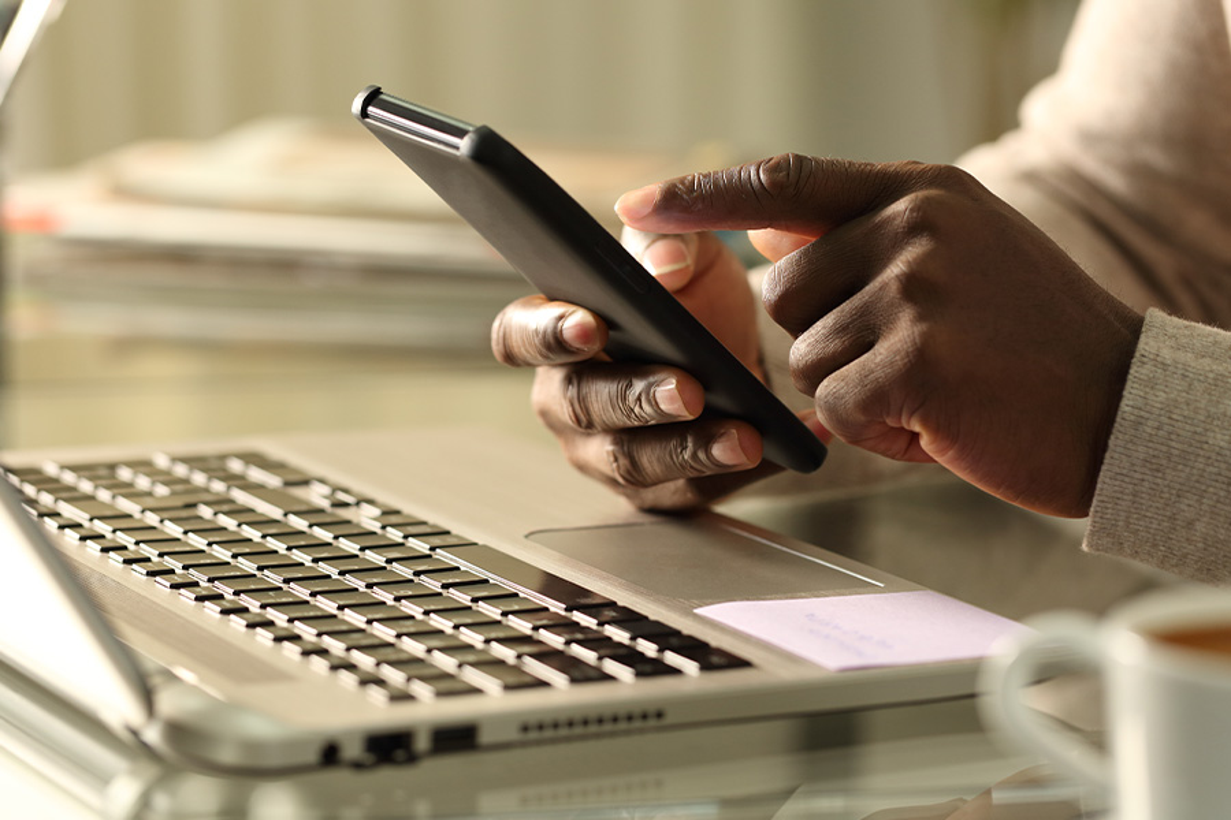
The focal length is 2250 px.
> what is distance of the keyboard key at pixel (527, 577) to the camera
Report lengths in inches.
The depth is 22.5 inches.
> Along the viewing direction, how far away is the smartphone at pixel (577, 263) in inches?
Approximately 22.9 inches.
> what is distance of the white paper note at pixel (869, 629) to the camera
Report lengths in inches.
21.3 inches from the camera.
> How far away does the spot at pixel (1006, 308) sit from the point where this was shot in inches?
Roughly 22.2 inches from the viewpoint.
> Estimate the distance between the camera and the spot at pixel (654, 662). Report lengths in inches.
It's about 19.8 inches away.
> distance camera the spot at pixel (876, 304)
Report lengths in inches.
22.5 inches from the camera.
